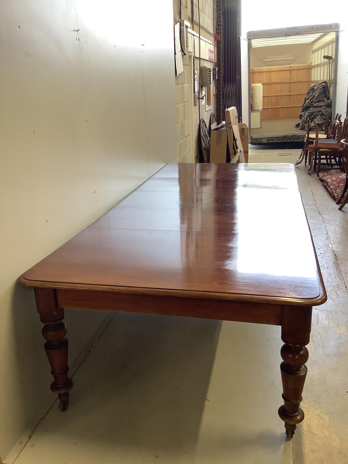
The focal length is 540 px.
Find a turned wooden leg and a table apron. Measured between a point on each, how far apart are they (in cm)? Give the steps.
Turned wooden leg: at (293, 363), depth ≈ 270.8 cm
Table apron: at (171, 305), depth ≈ 273.8 cm
Gap across the image ≈ 67.6 cm
Depth gap = 273.8 - 270.8 = 3.0 cm
Straight-line distance = √(gap across the image² + depth gap²) = √(67.6² + 3.0²) = 67.7 cm
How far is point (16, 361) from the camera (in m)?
2.83
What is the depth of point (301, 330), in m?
2.67
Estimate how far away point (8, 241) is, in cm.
274.5
